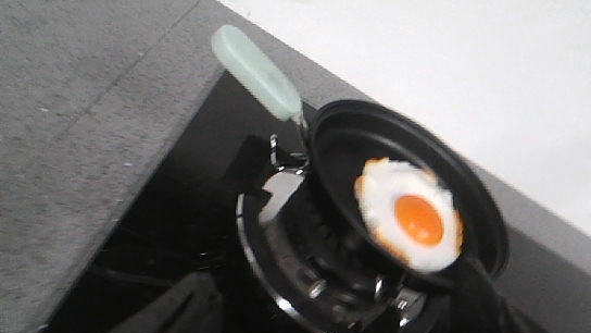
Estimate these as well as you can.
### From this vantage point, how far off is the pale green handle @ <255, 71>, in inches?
12.1 inches.

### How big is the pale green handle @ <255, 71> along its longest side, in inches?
2.6 inches.

